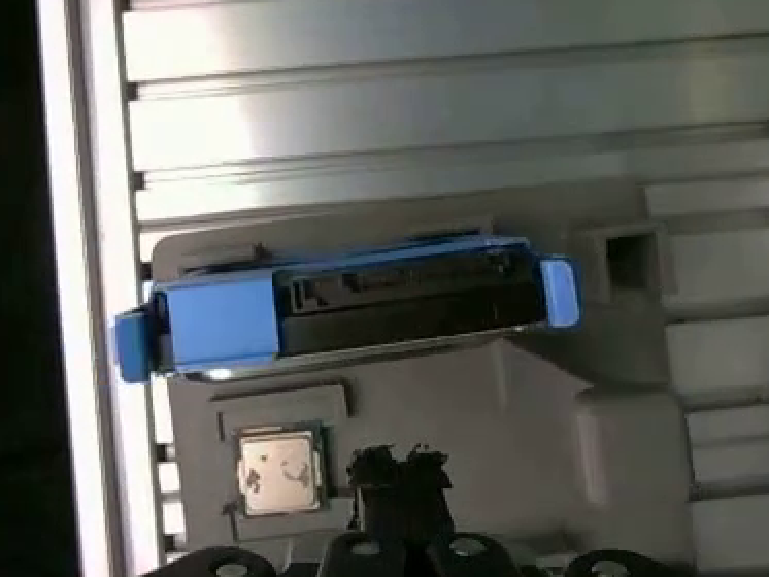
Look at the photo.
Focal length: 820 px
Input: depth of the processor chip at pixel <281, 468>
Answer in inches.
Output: 13.0 in
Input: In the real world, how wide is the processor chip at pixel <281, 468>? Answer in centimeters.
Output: 3.6 cm
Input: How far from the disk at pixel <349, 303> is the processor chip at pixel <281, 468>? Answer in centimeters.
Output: 15.7 cm
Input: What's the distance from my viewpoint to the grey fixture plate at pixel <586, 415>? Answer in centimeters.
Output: 21.4 cm
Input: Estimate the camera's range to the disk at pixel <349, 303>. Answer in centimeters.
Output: 20.2 cm
